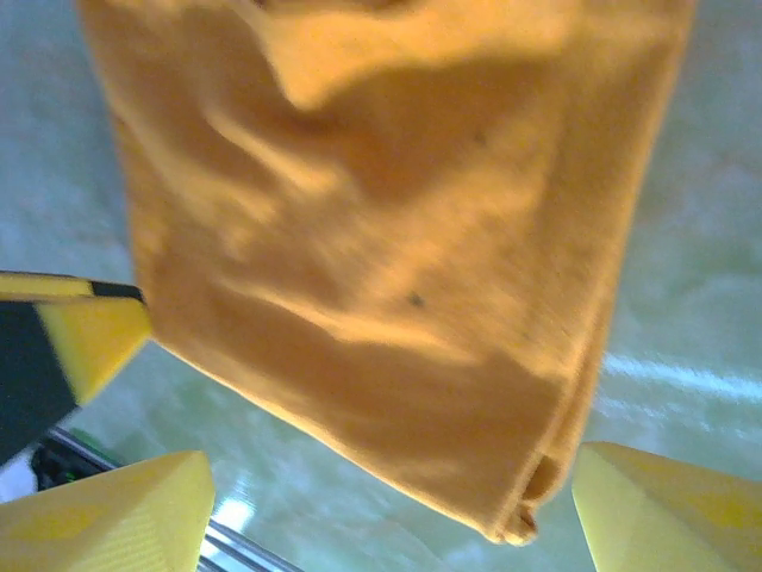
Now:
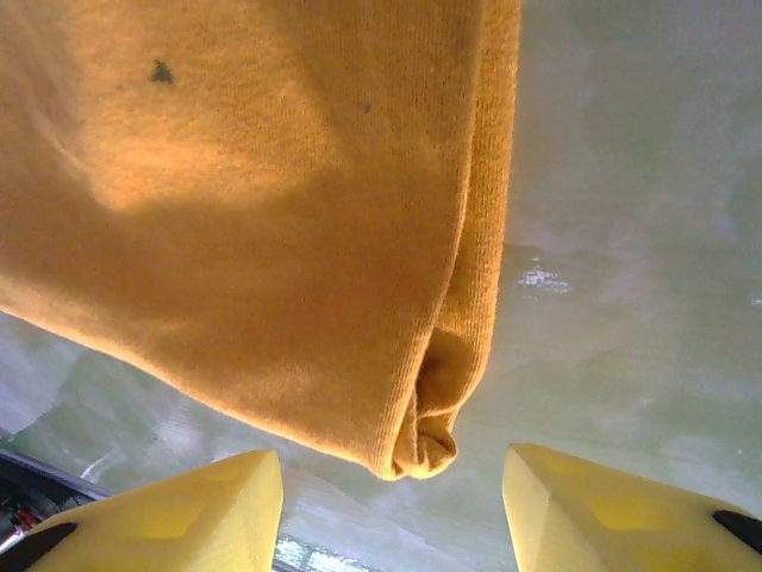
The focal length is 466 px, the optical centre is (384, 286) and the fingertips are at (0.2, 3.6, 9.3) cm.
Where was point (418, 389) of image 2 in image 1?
[526, 486]
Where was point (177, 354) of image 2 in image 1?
[362, 439]
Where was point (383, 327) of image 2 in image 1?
[513, 446]
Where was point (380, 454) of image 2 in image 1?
[495, 524]
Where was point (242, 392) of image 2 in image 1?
[404, 470]
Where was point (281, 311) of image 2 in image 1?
[444, 425]
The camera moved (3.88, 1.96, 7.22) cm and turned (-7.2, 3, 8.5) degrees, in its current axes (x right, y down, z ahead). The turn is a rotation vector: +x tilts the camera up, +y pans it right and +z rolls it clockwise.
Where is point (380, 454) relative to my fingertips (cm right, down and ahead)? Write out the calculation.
Same point in image 1: (495, 524)
Lens distortion: small
Corrected for the turn = (495, 524) rotated by (7.2, -3, -8.5) degrees = (492, 436)
Disparity in x = 492 - 380 = 112 px
Pixels from centre = 492 - 384 = 108 px
Depth = (focal length × move right - pixels from centre × move ahead) / disparity = (466 × 3.88 - 108 × 7.22) / 112 = (1808.08 - 779.76) / 112 = 1028.32 / 112 = 9.2 cm
Right of the camera = (x - centre x) × depth / focal length = (380 - 384) × 9.2 / 466 = -0.1 cm
Down from the camera = (y - centre y) × depth / focal length = (454 - 286) × 9.2 / 466 = 3.3 cm
From the fingertips = (right, down, depth) - fingertips = (-0.1, 3.3, 9.2) - (0.2, 3.6, 9.3) = (-0.3, -0.3, -0.1) cm
Between the fingers? yes
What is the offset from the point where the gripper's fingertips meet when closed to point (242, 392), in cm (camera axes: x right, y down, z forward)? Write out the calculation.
Same point in image 1: (404, 470)
Lens distortion: small
Corrected for the turn = (404, 470) rotated by (7.2, -3, -8.5) degrees = (401, 402)
Disparity in x = 401 - 242 = 159 px
Pixels from centre = 401 - 384 = 17 px
Depth = (focal length × move right - pixels from centre × move ahead) / disparity = (466 × 3.88 - 17 × 7.22) / 159 = (1808.08 - 122.74) / 159 = 1685.34 / 159 = 10.6 cm
Right of the camera = (x - centre x) × depth / focal length = (242 - 384) × 10.6 / 466 = -3.2 cm
Down from the camera = (y - centre y) × depth / focal length = (392 - 286) × 10.6 / 466 = 2.4 cm
From the fingertips = (right, down, depth) - fingertips = (-3.2, 2.4, 10.6) - (0.2, 3.6, 9.3) = (-3.4, -1.2, 1.3) cm
Between the fingers? no
